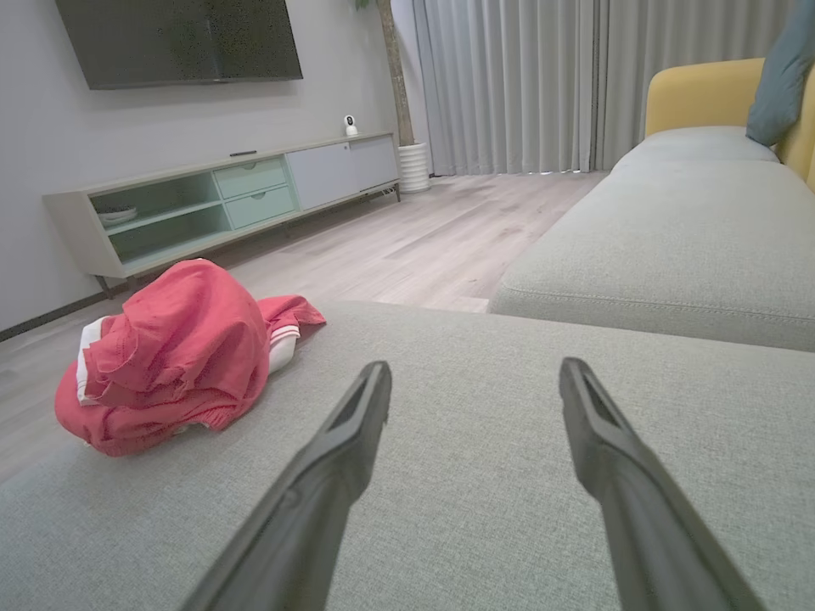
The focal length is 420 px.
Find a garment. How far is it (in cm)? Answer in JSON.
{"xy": [176, 361], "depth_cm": 32.7}
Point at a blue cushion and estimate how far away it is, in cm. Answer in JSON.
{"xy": [776, 109], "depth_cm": 139.2}
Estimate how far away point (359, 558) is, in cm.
23.7
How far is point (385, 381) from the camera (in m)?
0.103
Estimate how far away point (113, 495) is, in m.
0.315
